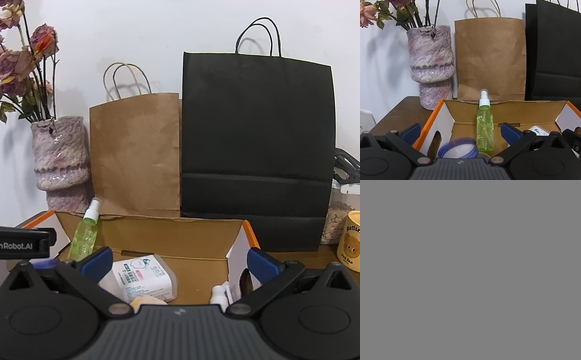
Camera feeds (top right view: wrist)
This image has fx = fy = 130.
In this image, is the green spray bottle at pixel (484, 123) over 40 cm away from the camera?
Nope
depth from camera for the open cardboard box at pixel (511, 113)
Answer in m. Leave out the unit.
0.287
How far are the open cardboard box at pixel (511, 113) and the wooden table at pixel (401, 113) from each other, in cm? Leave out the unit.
31.7
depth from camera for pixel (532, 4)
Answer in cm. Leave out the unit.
25.7
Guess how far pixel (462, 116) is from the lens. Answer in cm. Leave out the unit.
29.7
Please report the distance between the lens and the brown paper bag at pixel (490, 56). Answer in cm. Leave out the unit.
33.4
